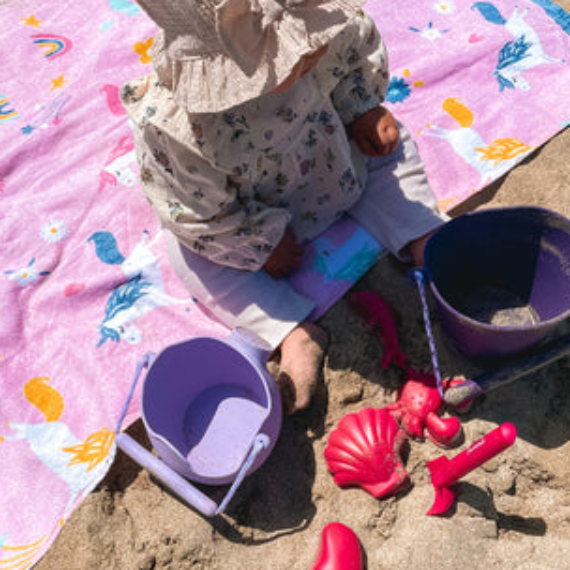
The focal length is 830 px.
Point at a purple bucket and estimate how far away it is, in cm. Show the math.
Pixel: (205, 415)
Endpoints: (180, 495), (233, 332)
Span in the image = √((233 − 180)² + (495 − 332)²) = 171 px
Physical span ≈ 18.3 cm
Distance from the camera = focal length × physical span / span in the image = 830 × 18.3 / 171 = 88.8 cm
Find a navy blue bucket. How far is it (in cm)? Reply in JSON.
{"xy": [507, 278], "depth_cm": 94.5}
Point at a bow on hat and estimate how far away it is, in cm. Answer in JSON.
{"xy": [276, 10], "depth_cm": 60.9}
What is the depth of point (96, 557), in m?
0.812
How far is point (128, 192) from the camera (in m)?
1.076
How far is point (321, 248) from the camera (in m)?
0.975
